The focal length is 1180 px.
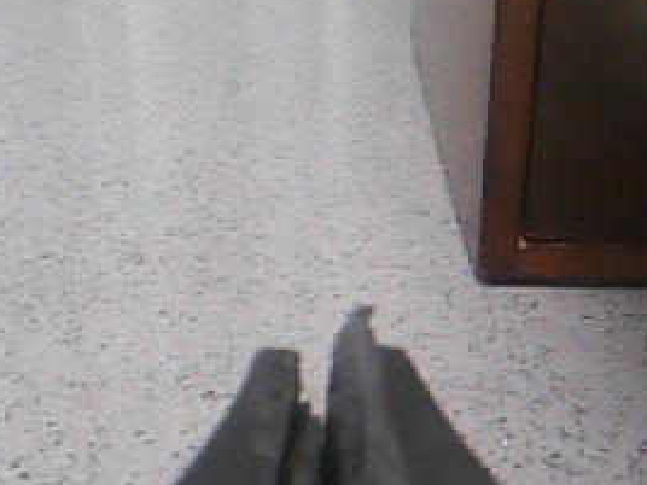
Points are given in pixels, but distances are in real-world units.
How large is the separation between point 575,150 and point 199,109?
20.4 centimetres

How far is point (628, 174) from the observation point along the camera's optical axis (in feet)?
1.102

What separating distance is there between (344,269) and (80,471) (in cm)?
11.7

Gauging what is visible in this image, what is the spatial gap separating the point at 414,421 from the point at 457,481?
11 mm

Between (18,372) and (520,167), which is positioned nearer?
(18,372)

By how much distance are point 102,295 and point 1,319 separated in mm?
29

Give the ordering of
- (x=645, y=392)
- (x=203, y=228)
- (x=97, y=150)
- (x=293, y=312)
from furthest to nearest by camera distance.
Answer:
(x=97, y=150) > (x=203, y=228) > (x=293, y=312) > (x=645, y=392)

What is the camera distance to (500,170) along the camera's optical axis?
33.6 cm

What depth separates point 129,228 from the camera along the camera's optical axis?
38.7cm

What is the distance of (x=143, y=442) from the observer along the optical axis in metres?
0.280

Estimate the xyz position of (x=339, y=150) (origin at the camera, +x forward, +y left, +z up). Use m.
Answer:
(0.451, -0.006, 0.035)

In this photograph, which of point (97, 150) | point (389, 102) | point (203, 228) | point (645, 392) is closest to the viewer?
point (645, 392)

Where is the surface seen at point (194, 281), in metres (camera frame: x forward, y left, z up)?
(0.354, 0.038, -0.011)

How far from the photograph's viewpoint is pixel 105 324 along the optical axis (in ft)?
1.081

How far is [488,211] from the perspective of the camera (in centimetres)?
34.1

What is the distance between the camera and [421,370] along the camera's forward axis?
30.8 centimetres

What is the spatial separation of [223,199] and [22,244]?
7.1 cm

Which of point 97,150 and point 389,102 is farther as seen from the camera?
point 389,102

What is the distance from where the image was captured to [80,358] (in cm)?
31.3

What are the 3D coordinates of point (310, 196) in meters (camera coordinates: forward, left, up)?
(0.410, 0.005, 0.016)

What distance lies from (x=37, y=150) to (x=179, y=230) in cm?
9.4

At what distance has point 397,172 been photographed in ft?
1.413

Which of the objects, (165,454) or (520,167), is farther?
(520,167)
